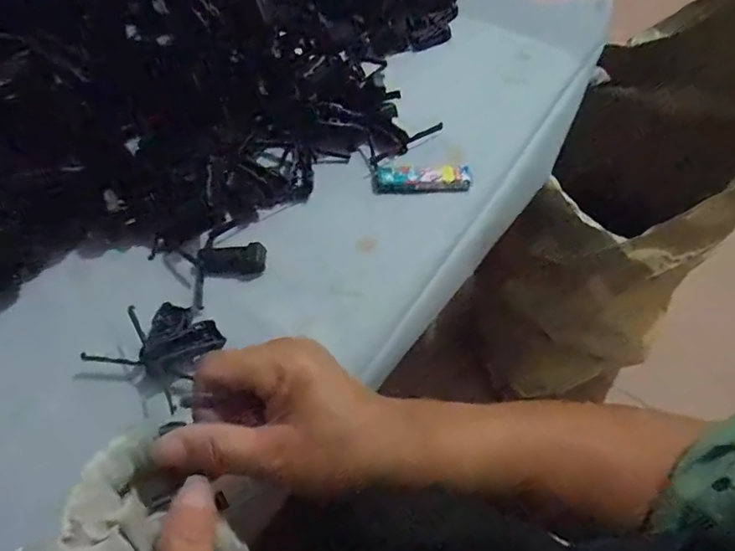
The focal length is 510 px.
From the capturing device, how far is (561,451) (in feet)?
0.99

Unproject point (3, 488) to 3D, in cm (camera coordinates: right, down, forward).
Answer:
(-21.2, 12.4, 29.7)

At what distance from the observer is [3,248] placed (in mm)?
371

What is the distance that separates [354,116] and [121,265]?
228mm

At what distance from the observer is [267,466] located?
228 mm

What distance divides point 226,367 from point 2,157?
26.5 centimetres

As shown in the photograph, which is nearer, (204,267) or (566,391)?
(204,267)

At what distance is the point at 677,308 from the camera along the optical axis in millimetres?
827

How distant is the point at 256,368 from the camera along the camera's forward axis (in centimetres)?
23.7

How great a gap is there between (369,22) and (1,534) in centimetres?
54.0

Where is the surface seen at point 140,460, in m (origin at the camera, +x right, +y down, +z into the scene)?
(-0.101, 0.082, 0.228)

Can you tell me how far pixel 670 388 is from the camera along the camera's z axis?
0.90m

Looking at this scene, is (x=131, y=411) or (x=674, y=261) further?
(x=674, y=261)

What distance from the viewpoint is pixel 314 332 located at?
1.198ft

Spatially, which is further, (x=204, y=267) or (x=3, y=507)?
(x=204, y=267)

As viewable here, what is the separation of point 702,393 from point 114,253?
92.2cm

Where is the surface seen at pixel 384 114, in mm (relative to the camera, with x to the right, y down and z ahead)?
(15, -144, 455)

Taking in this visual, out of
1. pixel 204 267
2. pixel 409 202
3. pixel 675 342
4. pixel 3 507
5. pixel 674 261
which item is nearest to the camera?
pixel 3 507

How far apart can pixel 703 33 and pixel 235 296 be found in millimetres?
563

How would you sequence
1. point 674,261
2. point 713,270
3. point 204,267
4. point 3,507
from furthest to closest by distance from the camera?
point 713,270
point 674,261
point 204,267
point 3,507

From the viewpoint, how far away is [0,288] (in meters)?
0.37

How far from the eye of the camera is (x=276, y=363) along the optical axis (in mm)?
237

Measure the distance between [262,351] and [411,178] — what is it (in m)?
0.24
